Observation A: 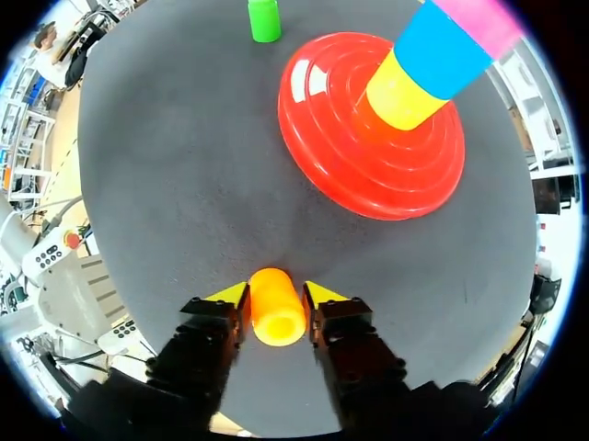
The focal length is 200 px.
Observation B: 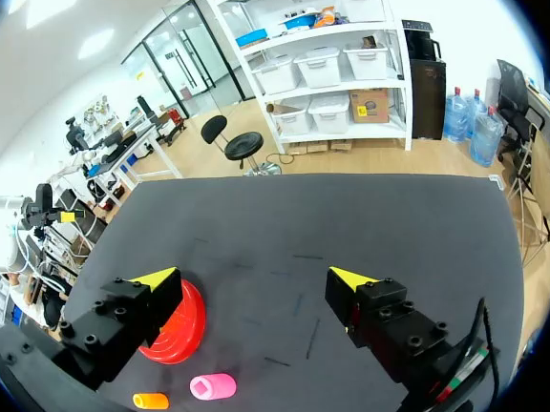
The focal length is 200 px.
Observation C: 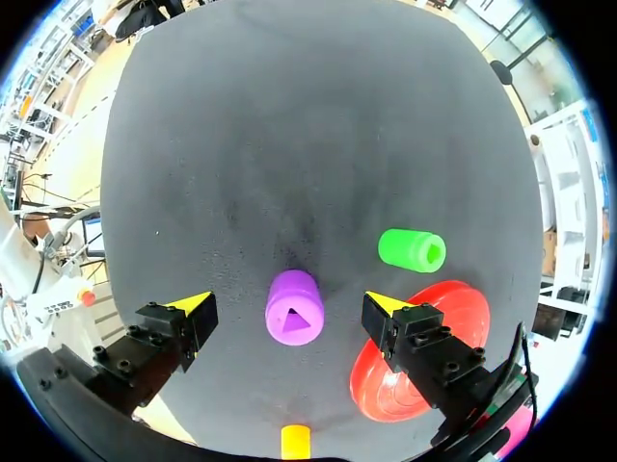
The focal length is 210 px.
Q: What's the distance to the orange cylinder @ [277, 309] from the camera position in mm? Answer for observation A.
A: 81 mm
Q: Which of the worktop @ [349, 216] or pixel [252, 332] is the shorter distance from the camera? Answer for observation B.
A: Pixel [252, 332]
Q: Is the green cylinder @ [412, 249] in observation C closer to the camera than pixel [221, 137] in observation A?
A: Yes
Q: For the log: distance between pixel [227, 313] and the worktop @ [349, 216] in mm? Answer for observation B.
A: 243 mm
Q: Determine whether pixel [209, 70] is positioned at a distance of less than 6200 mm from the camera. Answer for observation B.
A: Yes
